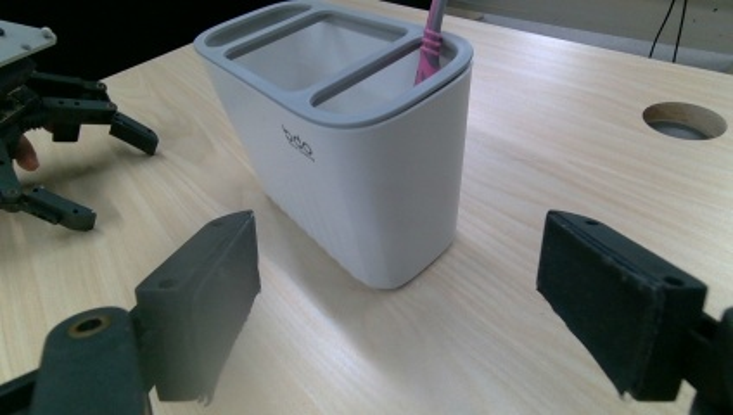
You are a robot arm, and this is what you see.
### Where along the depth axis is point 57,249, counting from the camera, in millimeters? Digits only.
270

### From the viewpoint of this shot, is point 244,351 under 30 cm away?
Yes.

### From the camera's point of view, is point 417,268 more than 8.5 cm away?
Yes.

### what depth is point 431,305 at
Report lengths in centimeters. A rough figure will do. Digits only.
20

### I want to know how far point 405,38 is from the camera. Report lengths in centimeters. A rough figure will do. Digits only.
17

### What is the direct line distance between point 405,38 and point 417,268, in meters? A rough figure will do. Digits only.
0.11

